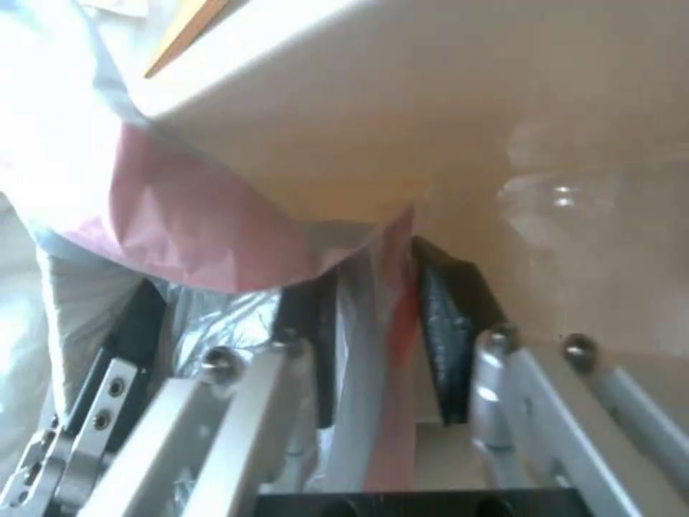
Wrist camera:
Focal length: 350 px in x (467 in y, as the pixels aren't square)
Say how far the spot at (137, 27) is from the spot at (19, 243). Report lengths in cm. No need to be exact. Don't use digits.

thirty centimetres

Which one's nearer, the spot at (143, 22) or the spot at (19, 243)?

the spot at (19, 243)

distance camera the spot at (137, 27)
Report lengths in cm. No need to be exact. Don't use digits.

fifty-four centimetres

